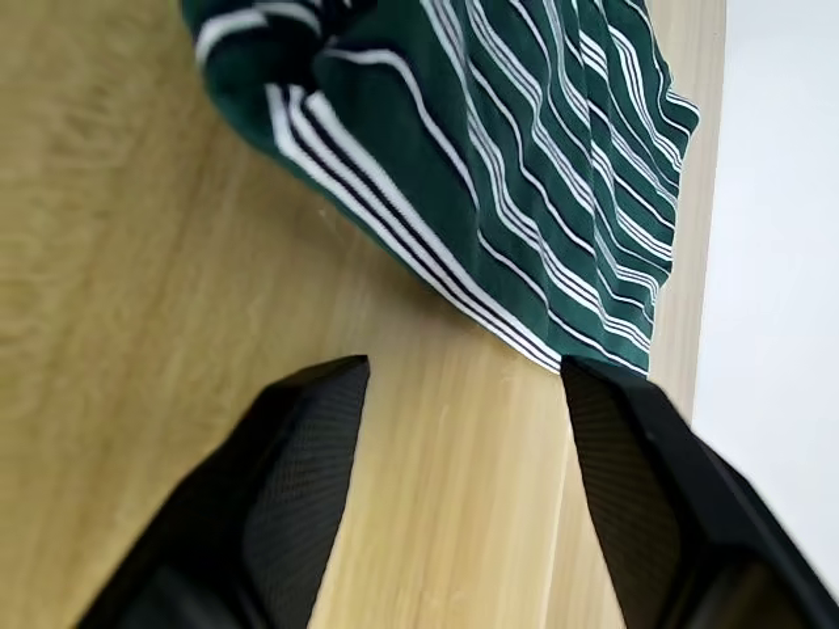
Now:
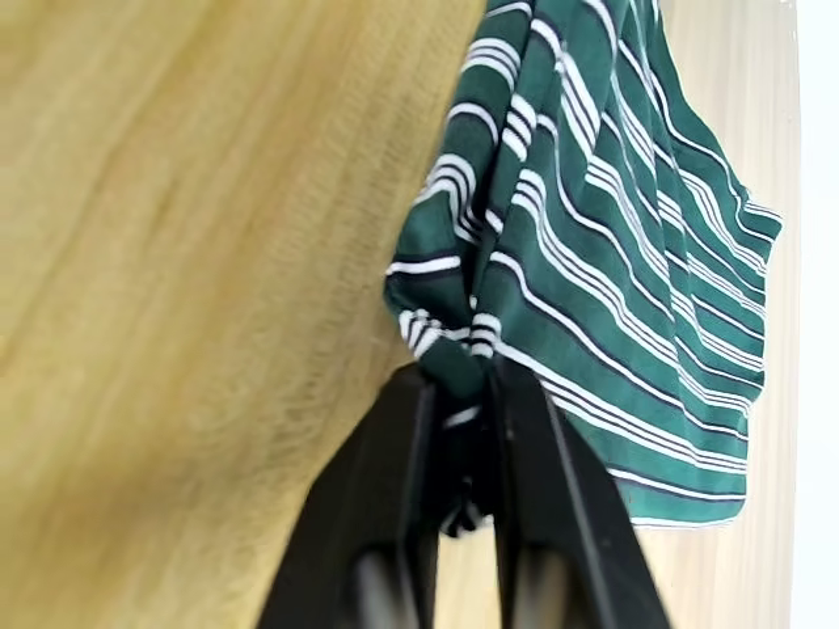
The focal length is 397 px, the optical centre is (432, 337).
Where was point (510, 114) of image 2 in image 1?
out of view
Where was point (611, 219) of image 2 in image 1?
[541, 72]
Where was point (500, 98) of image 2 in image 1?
out of view
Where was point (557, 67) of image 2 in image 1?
out of view
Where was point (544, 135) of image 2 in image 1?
out of view
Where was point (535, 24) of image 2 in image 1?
out of view
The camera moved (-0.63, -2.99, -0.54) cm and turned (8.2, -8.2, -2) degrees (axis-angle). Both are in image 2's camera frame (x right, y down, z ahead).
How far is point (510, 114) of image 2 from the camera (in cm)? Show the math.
In image 1: out of view, so can't triangulate
Estimated depth ≈ 12.1 cm
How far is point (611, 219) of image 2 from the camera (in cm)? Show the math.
In image 1: (541, 72)
Lens distortion: small
Corrected for the turn = (541, 72) rotated by (-8.2, 8.2, 2) degrees = (602, 141)
Parallax in y = 141 - 219 = -78 px
Pixels from centre = 141 - 337 = -196 px
Depth = (focal length · move down - pixels from centre · move ahead) / parallax = (397 · (-2.99) - (-196) · (-0.54)) / (-78) = (-1187.03 - 105.84) / (-78) = -1292.87 / (-78) = 16.6 cm
